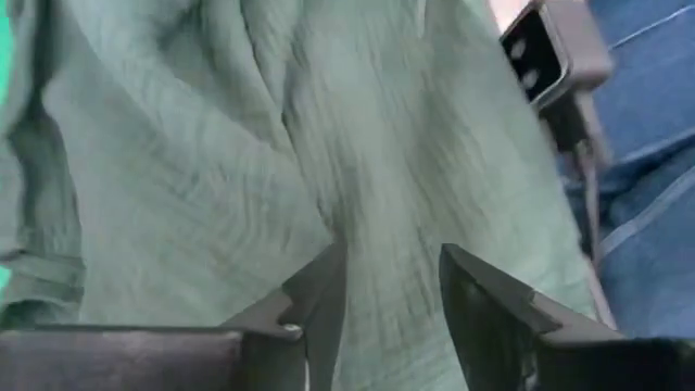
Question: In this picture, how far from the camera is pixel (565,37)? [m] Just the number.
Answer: 0.160

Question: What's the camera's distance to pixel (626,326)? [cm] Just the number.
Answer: 31.1

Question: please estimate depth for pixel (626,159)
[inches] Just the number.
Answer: 14.8

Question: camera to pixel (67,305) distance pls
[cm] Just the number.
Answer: 15.5

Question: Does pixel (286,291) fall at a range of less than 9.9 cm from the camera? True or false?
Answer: true

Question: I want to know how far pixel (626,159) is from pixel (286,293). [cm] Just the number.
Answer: 43.9

